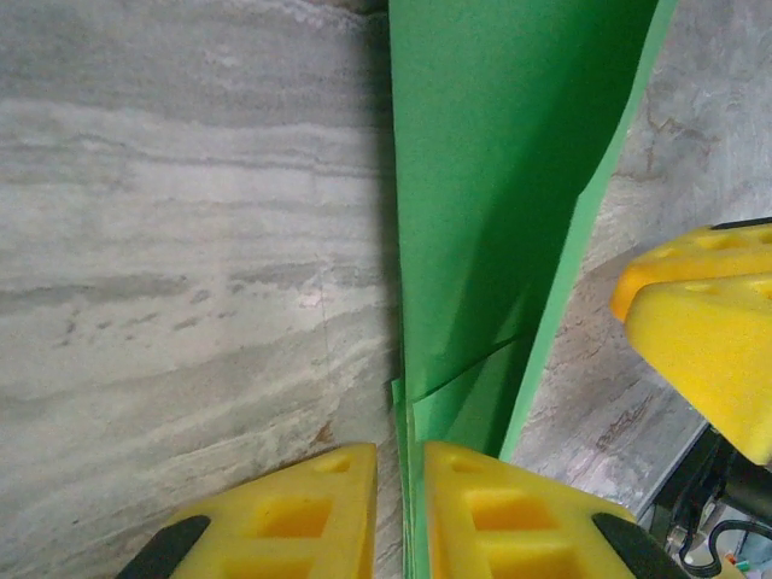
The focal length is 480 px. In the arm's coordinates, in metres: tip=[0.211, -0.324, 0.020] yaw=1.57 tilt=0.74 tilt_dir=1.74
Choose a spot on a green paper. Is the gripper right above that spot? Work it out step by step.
Green paper: at (519, 91)
Where the gripper would land: (375, 451)
Error right in the picture ≈ 0.033 m
Error up in the picture ≈ 0.070 m
Picture right, in the arm's axes = (cos(yaw), sin(yaw)) = (cos(1.57), sin(1.57)) = (0.001, 1.000)
Picture up, in the arm's axes = (-sin(yaw), cos(yaw)) = (-1.000, 0.001)
Move = error right · picture right + error up · picture up = 0.033 · (0.001, 1.000) + 0.070 · (-1.000, 0.001) = (-0.070, 0.033) m
Goal = tip + move = (0.211, -0.324) + (-0.070, 0.033) = (0.141, -0.291) m
Length of the move = √((-0.070)² + 0.033²) = 0.077 m
Lined up (within 0.02 m)? 0.077 ≥ 0.02, so no
